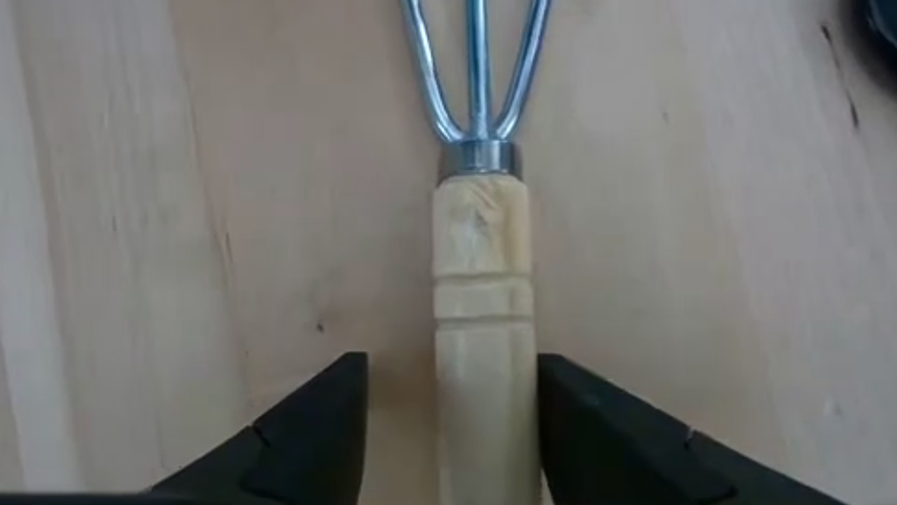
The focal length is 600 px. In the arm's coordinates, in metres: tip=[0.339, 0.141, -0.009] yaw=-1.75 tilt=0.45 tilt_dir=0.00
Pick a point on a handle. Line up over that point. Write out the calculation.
Handle: pixel (489, 459)
Spot straight below the gripper: (449, 378)
Error right in the picture ≈ 0.006 m
Error up in the picture ≈ -0.011 m
Picture right, in the arm's axes = (cos(yaw), sin(yaw)) = (cos(-1.75), sin(-1.75)) = (-0.178, -0.984)
Picture up, in the arm's axes = (-sin(yaw), cos(yaw)) = (0.984, -0.178)
Move = error right × picture right + error up × picture up = 0.006 × (-0.178, -0.984) + (-0.011) × (0.984, -0.178) = (-0.012, -0.004) m
Goal = tip + move = (0.339, 0.141) + (-0.012, -0.004) = (0.327, 0.137) m
Distance to move = √((-0.012)² + (-0.004)²) = 0.013 m
Lined up already (within 0.02 m)? 0.013 < 0.02, so yes
